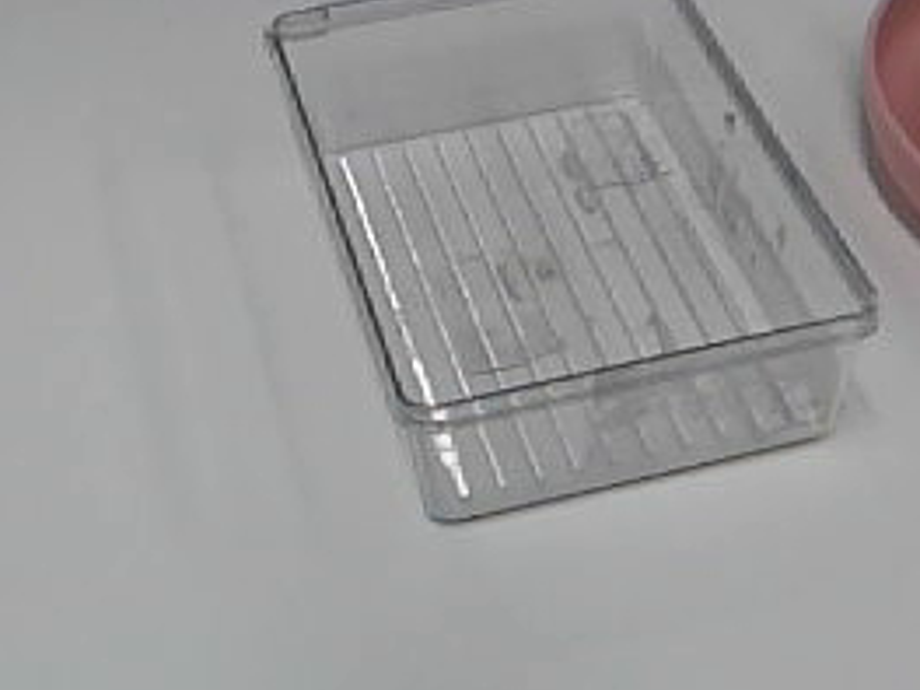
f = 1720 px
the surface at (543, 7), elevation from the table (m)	0.038
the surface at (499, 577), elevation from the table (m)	0.000
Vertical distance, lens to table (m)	0.354
